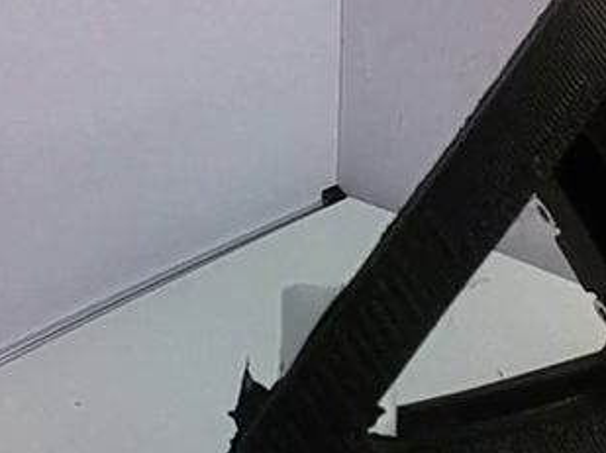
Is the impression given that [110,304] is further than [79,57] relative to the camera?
Yes

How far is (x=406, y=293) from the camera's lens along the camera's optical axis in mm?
71

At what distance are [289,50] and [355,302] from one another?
76.7 centimetres

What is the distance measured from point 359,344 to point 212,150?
0.707 meters

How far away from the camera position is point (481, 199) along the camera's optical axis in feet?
0.223

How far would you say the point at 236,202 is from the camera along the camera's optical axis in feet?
2.662

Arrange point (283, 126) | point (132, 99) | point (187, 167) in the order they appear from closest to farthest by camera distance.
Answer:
point (132, 99), point (187, 167), point (283, 126)

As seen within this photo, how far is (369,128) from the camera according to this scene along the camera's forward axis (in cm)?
88.2

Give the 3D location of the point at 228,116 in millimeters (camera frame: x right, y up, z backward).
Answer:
(-86, 127, -764)

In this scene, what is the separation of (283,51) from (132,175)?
0.248 metres

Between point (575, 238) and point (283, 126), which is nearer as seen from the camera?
point (575, 238)

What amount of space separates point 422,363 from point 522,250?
0.832ft

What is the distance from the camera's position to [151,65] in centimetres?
66.6

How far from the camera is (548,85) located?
0.212 ft

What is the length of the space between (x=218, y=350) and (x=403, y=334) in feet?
1.763

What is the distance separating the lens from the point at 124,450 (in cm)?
47.4

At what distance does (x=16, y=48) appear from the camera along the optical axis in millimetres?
551

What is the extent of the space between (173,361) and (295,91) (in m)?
0.400

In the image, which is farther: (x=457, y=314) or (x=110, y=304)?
(x=110, y=304)

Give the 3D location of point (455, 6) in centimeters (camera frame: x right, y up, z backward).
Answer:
(17.4, 25.7, -73.4)

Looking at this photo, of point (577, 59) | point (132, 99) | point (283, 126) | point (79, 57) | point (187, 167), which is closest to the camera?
point (577, 59)

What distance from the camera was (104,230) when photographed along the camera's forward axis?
0.680m

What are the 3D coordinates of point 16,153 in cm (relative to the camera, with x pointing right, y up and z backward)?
(-26.5, 7.0, -58.0)
